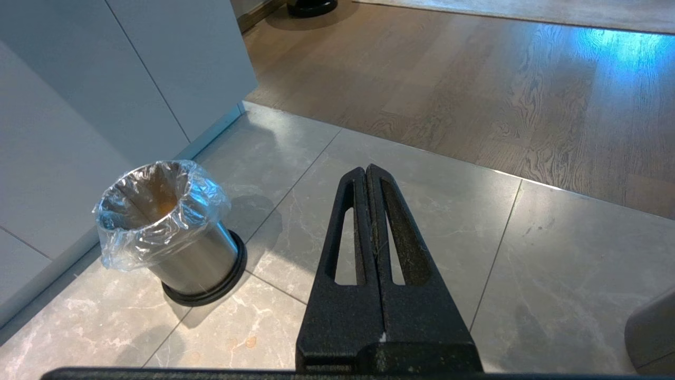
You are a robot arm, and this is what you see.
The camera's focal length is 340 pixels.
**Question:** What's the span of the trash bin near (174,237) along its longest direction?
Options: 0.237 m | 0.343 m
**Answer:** 0.343 m

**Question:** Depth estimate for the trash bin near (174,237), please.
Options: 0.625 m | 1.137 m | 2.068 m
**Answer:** 0.625 m

